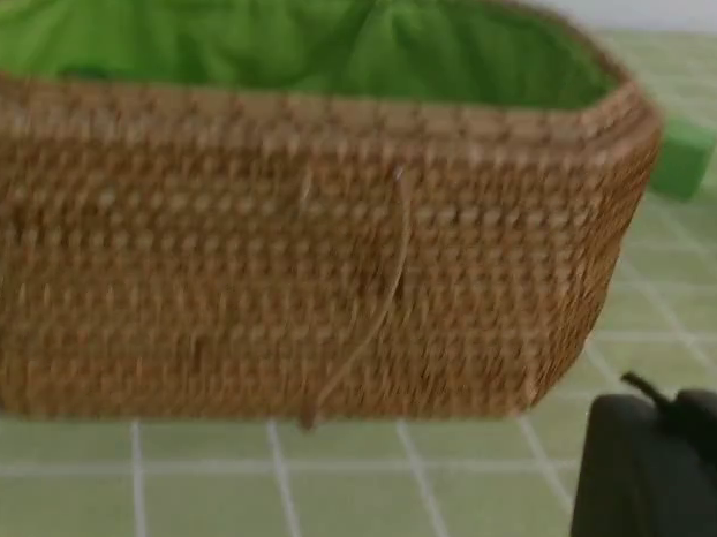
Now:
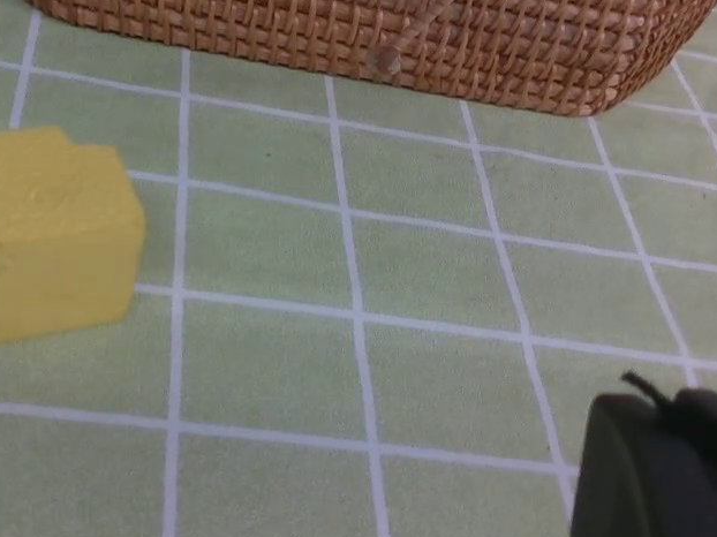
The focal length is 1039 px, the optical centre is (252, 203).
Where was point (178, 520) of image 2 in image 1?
out of view
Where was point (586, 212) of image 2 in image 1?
[530, 514]
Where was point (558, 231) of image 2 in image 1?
out of view
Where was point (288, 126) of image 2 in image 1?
[237, 480]
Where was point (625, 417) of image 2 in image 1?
on the gripper
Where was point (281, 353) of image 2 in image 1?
out of view
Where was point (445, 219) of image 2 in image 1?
out of view
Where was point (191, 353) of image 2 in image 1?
out of view
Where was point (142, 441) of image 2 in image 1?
out of view
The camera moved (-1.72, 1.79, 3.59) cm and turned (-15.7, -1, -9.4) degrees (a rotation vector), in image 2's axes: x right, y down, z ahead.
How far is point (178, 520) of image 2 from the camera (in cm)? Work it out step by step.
Match in image 1: out of view, so can't triangulate
Estimated depth: about 21.6 cm
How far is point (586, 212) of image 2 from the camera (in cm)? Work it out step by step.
Match in image 1: (530, 514)
Lens distortion: small
With the camera's turn undone = (530, 514) rotated by (15.7, 1, 9.4) degrees = (506, 263)
Shift in x = 506 - 586 = -80 px
Pixels from centre = 506 - 252 = 254 px
Depth = (focal length * move right - pixels from centre * move ahead) / shift = (1039 * (-1.72) - 254 * 3.59) / (-80) = (-1787.08 - 911.86) / (-80) = -2698.94 / (-80) = 33.7 cm
